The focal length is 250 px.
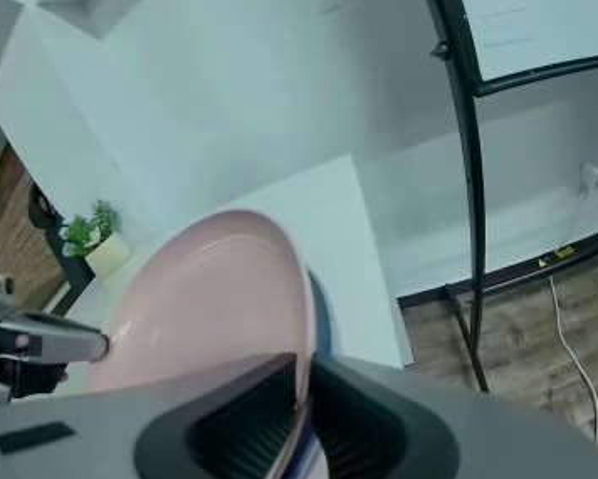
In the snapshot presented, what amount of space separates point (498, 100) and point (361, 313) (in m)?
0.68

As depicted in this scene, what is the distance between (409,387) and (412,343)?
0.95 meters

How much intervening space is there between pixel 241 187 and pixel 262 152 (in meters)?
0.13

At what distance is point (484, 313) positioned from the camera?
830 mm

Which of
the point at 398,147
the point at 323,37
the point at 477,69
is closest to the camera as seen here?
the point at 477,69

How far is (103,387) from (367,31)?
0.73 m

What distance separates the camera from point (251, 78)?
0.56 metres

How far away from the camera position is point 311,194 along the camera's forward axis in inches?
16.25

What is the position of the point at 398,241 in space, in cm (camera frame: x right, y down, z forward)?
(32.4, 0.6, 79.1)

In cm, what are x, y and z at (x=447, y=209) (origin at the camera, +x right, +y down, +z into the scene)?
(45.1, -9.1, 70.1)

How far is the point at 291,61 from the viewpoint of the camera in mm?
525

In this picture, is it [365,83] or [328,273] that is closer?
[328,273]

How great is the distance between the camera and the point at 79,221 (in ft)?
1.82

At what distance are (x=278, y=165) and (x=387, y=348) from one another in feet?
2.00

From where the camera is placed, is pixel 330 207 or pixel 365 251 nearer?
pixel 365 251

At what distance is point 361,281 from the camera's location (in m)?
0.22

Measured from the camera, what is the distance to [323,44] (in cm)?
49.5

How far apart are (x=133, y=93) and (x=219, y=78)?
0.27 m

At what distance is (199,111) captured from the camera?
24.38 inches

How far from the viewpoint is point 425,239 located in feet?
2.54

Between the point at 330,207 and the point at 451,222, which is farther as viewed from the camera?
the point at 451,222

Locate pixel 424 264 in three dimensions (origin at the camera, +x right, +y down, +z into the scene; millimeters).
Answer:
(440, 90, 838)

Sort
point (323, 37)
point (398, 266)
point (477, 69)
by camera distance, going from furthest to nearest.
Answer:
point (398, 266) → point (323, 37) → point (477, 69)
